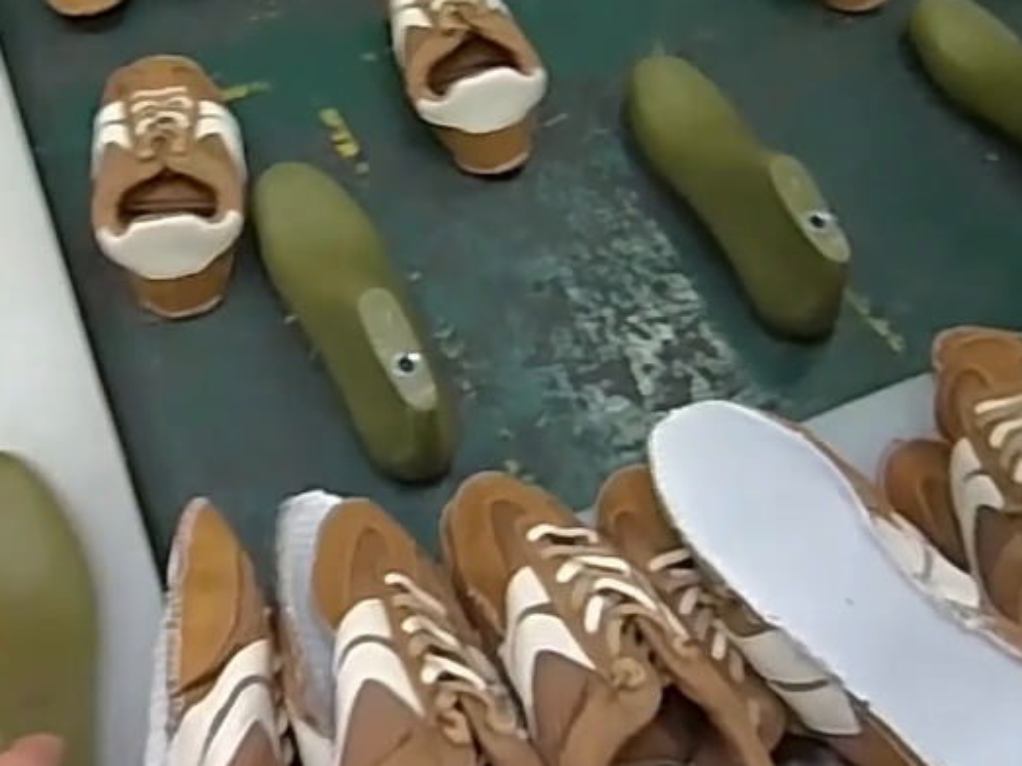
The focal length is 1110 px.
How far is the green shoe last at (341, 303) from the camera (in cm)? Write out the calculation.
Opposite edges: (276, 162), (435, 480)
Real size ≈ 21.9 cm
Size in the image = √((435 - 276)² + (480 - 162)²) = 356 px
Depth = focal length × real size / size in the image = 1110 × 21.9 / 356 = 68.3 cm
